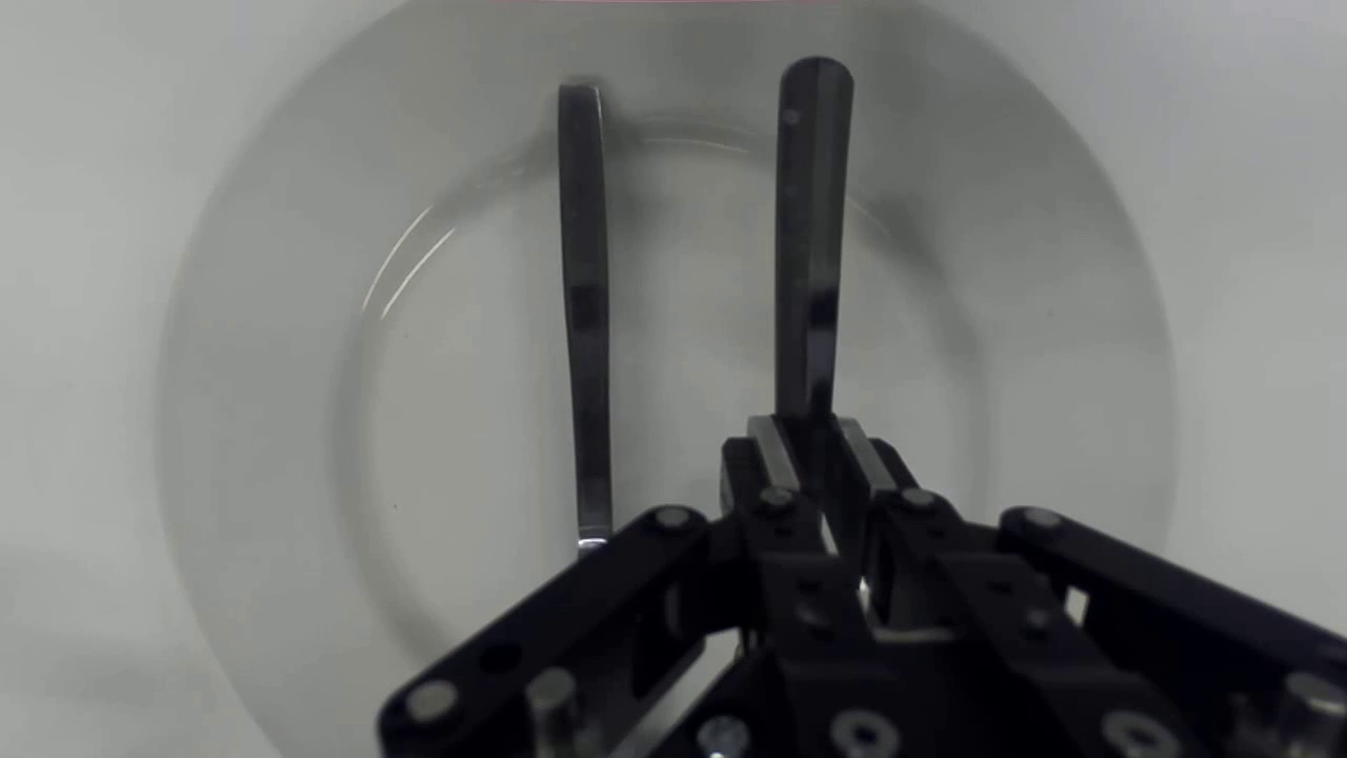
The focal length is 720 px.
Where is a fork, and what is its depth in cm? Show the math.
Pixel: (811, 210)
Edge pixels: (794, 418), (818, 57)
Apparent span = √((818 − 794)² + (418 − 57)²) = 362 px
Actual span ≈ 7.9 cm
Depth = focal length × actual span ÷ apparent span = 720 × 7.9 ÷ 362 = 15.7 cm
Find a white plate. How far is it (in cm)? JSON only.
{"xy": [1072, 317], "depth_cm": 18.2}
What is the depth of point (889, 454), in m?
0.148
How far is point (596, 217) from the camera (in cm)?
18.0
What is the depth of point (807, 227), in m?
0.159
